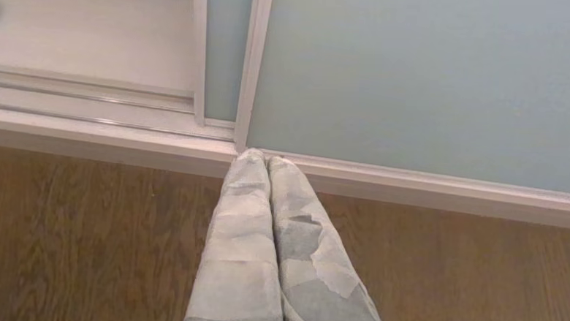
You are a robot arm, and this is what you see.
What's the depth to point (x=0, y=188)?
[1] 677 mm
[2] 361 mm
1
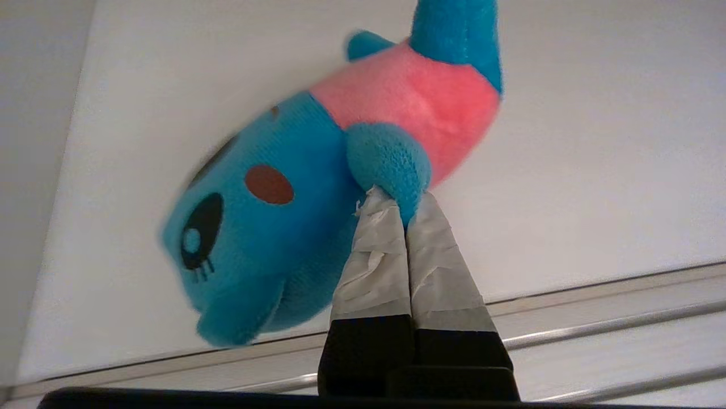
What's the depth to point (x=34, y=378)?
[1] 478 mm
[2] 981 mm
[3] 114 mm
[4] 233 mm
4
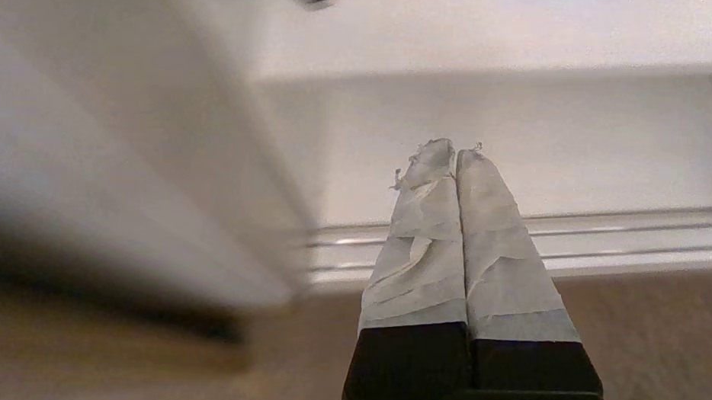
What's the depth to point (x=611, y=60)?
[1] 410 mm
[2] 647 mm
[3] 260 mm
1
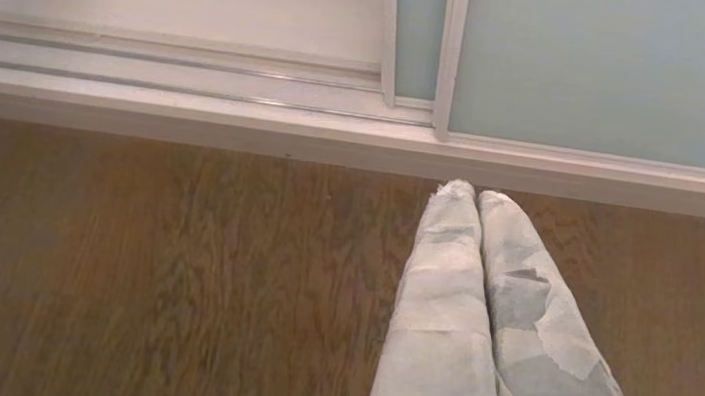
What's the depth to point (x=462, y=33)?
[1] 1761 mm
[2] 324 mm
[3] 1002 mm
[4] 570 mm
4
